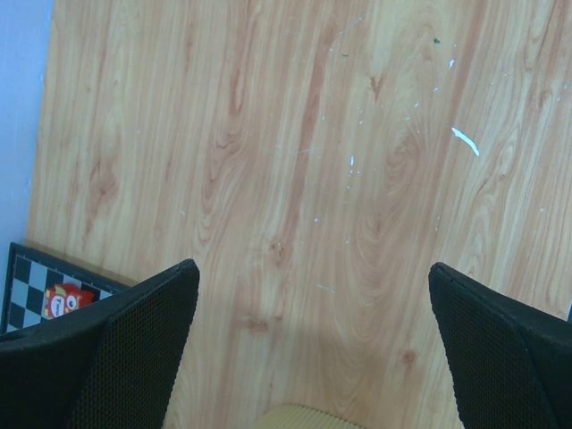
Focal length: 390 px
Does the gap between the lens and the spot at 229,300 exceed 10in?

Yes.

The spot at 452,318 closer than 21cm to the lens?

Yes.

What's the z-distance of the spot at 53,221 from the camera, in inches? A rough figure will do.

23in.

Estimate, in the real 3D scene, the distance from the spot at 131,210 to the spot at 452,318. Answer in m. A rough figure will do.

0.47m.

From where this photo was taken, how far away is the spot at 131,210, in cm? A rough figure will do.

52cm.

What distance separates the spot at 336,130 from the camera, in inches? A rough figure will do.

15in.

